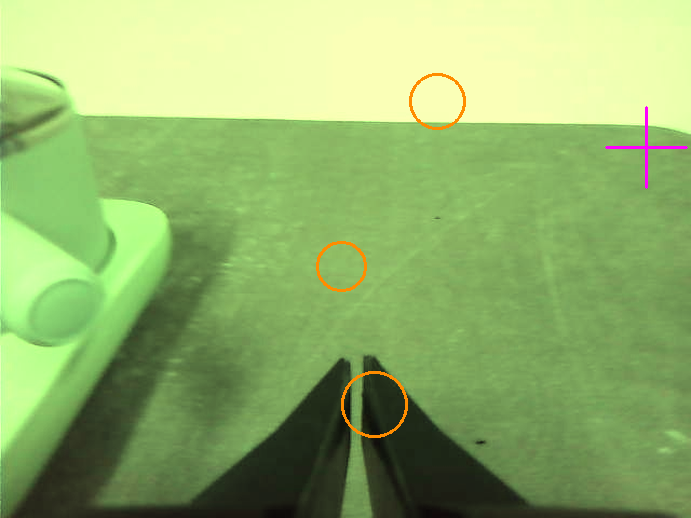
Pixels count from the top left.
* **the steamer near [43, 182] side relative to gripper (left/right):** left
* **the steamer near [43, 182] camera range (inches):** 9
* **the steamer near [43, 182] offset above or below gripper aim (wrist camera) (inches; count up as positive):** 1
